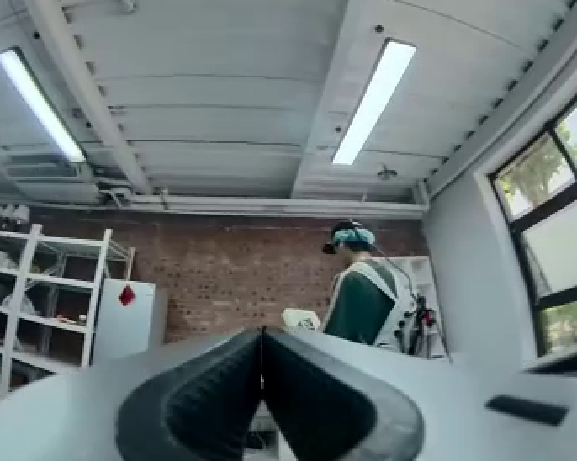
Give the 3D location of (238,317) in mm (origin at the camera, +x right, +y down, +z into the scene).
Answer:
(-564, 1009, 2839)

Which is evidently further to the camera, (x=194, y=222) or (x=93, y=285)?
(x=194, y=222)

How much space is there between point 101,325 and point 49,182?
6.694ft

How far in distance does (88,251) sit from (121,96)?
1.82 meters

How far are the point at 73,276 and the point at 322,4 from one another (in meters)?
3.90

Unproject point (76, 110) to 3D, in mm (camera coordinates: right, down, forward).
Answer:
(-2047, -1140, 1789)

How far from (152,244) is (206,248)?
2.327ft

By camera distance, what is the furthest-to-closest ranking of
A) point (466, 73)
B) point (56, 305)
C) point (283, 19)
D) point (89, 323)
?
1. point (56, 305)
2. point (89, 323)
3. point (466, 73)
4. point (283, 19)

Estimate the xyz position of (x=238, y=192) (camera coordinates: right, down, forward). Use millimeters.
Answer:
(-695, -521, 3422)

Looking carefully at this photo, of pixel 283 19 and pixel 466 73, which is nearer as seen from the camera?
pixel 283 19

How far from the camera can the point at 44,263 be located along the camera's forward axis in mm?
2522

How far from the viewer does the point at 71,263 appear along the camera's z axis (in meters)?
2.65

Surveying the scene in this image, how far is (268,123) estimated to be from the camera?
2247mm

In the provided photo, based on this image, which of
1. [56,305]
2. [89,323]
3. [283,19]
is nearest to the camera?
[283,19]

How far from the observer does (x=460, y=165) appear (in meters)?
2.68

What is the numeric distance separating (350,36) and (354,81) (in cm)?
55.4

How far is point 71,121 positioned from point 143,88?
1.04 metres

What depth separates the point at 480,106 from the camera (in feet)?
6.74

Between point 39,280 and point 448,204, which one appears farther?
point 448,204

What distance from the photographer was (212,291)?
2.89m

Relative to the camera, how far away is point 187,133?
2.29 m

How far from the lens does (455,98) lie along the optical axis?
1.97 m

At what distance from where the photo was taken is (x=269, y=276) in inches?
119.87
